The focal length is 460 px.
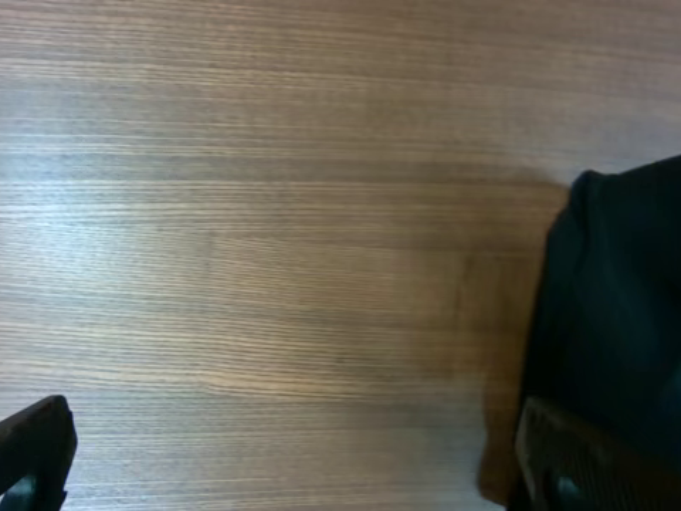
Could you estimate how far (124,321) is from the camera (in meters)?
0.272

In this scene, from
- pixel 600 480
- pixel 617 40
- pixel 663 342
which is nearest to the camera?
pixel 600 480

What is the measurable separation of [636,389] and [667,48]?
23.4 cm

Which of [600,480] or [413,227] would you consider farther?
[413,227]

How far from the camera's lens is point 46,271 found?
0.857 feet

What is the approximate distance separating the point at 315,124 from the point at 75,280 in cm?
17.6

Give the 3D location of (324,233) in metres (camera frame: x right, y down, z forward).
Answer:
(-0.011, -0.014, 0.294)

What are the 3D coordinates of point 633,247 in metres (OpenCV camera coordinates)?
(0.169, -0.005, 0.282)

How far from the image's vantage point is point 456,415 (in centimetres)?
31.8

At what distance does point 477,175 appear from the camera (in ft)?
1.025

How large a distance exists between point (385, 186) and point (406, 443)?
17.1 cm

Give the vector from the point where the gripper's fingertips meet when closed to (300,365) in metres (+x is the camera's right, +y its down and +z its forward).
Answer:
(-0.017, 0.037, 0.201)

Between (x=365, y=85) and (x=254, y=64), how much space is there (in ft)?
0.232

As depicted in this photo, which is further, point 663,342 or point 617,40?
point 617,40

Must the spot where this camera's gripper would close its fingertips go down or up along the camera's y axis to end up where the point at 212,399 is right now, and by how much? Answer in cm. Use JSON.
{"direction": "down", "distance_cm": 5.7}

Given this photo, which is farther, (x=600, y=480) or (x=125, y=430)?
(x=125, y=430)

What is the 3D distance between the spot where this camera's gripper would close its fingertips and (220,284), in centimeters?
20.0

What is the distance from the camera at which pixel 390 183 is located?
301mm

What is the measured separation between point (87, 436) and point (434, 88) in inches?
12.24

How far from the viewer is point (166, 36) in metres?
0.269

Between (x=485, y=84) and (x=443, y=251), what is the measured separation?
113 mm

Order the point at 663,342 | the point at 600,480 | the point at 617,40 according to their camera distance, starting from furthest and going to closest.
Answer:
1. the point at 617,40
2. the point at 663,342
3. the point at 600,480

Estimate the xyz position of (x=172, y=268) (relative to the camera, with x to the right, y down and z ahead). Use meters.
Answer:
(-0.104, 0.008, 0.276)

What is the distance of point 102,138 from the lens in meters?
0.264

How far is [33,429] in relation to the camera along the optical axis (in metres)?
0.076

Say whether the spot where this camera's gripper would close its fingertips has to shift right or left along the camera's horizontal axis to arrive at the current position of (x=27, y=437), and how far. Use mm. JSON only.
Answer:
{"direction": "left", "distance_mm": 45}

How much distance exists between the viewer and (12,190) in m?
0.255
